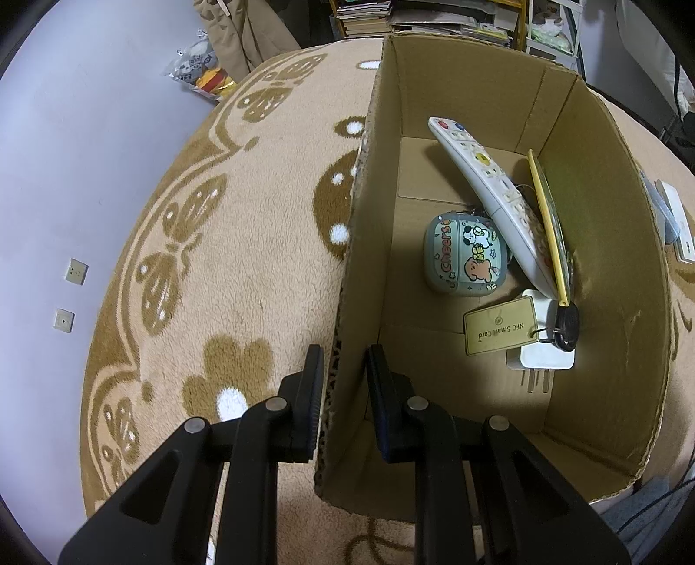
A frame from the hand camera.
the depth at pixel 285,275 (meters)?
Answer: 0.206 m
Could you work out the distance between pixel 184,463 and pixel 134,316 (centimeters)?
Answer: 30.0 cm
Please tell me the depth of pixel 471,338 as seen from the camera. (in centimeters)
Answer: 16.0 cm
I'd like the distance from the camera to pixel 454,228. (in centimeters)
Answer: 15.9 cm
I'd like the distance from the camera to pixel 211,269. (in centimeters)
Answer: 23.0 cm
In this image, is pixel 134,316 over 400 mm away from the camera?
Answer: no
